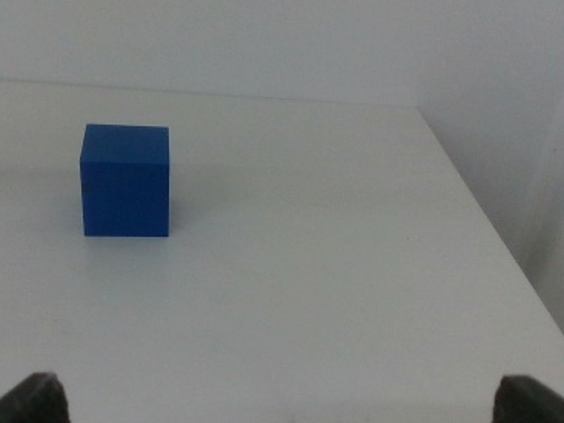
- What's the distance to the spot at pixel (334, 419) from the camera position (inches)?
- 12.3 inches.
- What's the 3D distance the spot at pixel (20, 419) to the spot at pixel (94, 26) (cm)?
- 56.5 centimetres.
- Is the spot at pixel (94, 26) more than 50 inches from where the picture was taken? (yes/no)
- No.
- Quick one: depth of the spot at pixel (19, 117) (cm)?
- 56.5 centimetres.
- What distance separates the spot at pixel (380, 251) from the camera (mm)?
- 448 millimetres.
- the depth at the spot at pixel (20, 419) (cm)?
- 9.3 centimetres.
